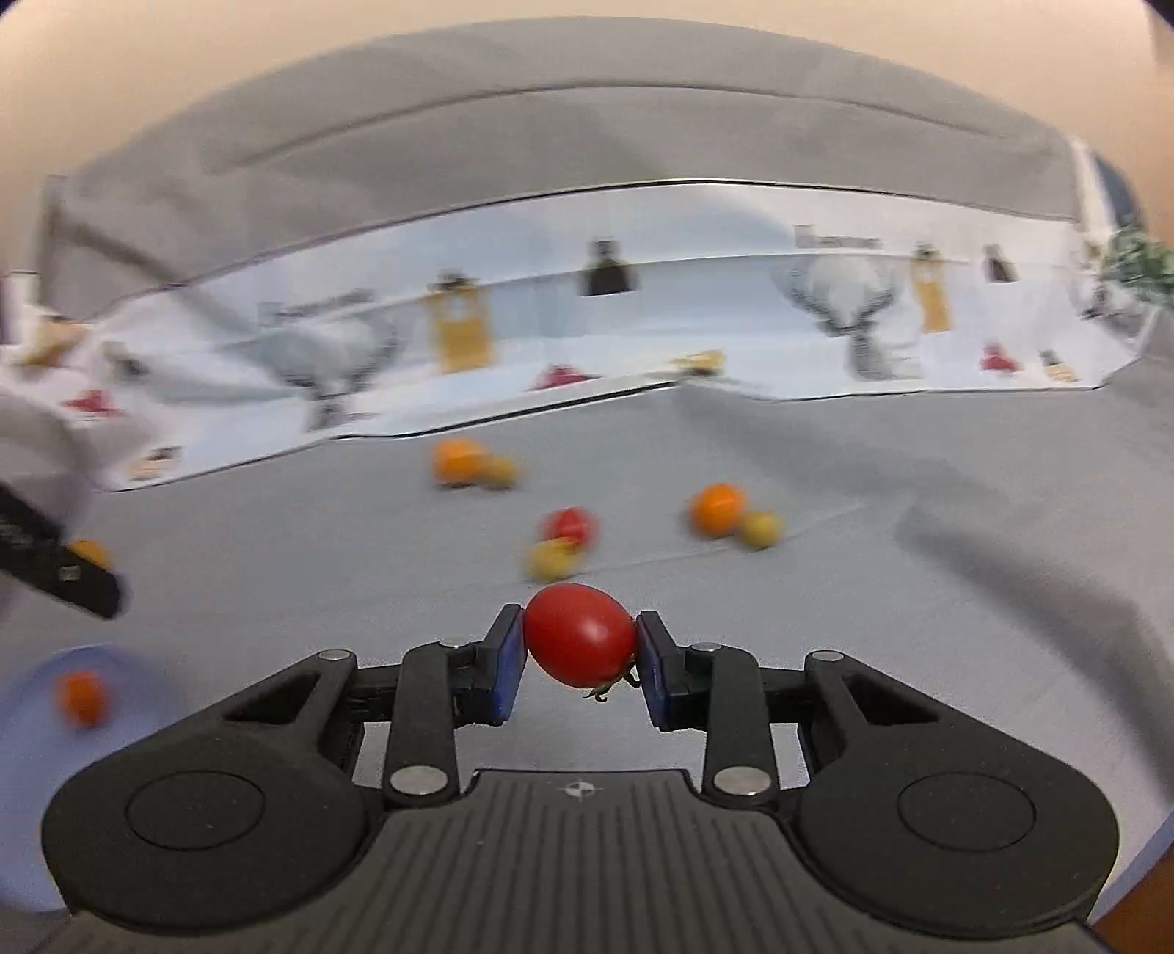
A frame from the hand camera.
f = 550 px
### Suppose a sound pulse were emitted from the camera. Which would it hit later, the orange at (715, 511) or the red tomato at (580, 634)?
the orange

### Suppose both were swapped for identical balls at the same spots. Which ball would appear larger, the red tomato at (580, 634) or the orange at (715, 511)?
the red tomato

